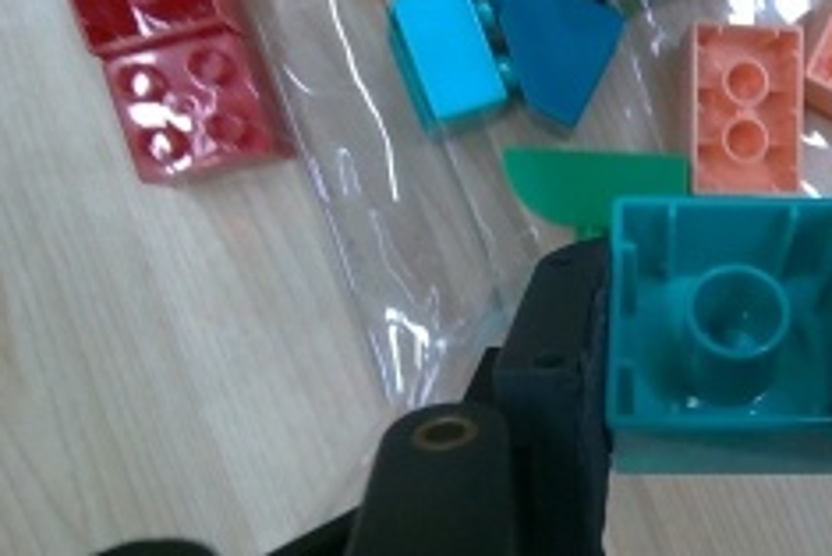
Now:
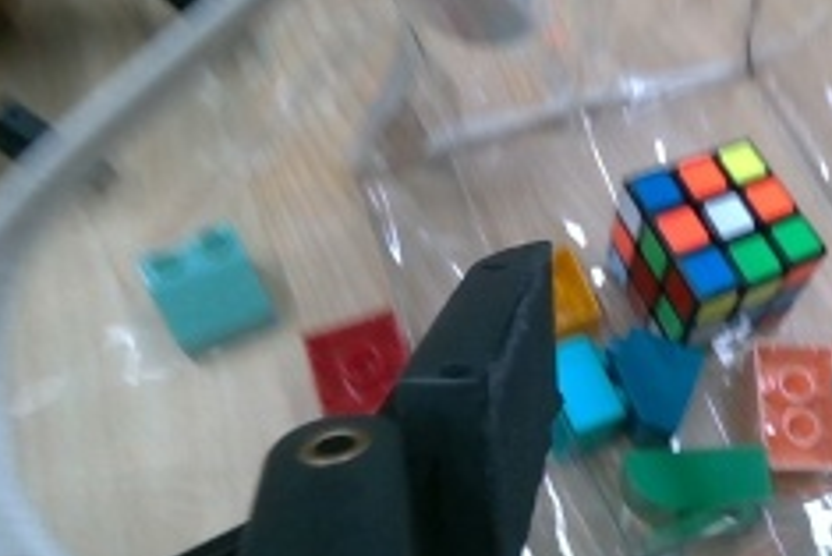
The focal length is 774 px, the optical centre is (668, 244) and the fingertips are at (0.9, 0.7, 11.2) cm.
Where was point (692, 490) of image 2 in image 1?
[588, 204]
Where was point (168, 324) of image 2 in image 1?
out of view
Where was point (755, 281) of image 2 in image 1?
out of view
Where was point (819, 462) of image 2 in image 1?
[762, 182]
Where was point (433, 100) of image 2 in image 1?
out of view
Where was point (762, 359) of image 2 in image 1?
[703, 43]
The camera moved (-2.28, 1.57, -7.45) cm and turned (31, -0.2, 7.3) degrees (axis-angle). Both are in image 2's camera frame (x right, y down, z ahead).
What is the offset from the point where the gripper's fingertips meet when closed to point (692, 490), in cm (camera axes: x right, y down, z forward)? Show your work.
In image 1: (588, 204)
Lens distortion: small
With the camera's turn undone = (588, 204) rotated by (-31, 0.2, -7.3) degrees = (605, 668)
Shift in y = 668 − 490 = 178 px
Pixels from centre = 668 − 244 = 424 px
Depth = (focal length × move down − pixels from centre × move ahead) / shift = (774 × 1.57 − 424 × (-7.45)) / 178 = (1215.18 − (-3158.8)) / 178 = 4373.98 / 178 = 24.6 cm
Right of the camera = (x − centre x) × depth / focal length = (692 − 668) × 24.6 / 774 = 0.8 cm
Down from the camera = (y − centre y) × depth / focal length = (490 − 244) × 24.6 / 774 = 7.8 cm
From the fingertips = (right, down, depth) − fingertips = (0.8, 7.8, 24.6) − (0.9, 0.7, 11.2) = (-0.1, 7.1, 13.4) cm
If I closed now, would that point be between the fingertips? no
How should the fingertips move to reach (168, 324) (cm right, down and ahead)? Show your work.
In image 1: out of view, so can't triangulate
Estimated depth ≈ 26.1 cm
Right of the camera = (x − centre x) × depth / focal length = (168 − 668) × 26.1 / 774 = -16.9 cm
Down from the camera = (y − centre y) × depth / focal length = (324 − 244) × 26.1 / 774 = 2.7 cm
From the fingertips = (right, down, depth) − fingertips = (-16.9, 2.7, 26.1) − (0.9, 0.7, 11.2) = (-17.8, 2.0, 14.9) cm
If I closed now, would that point be between the fingertips? no
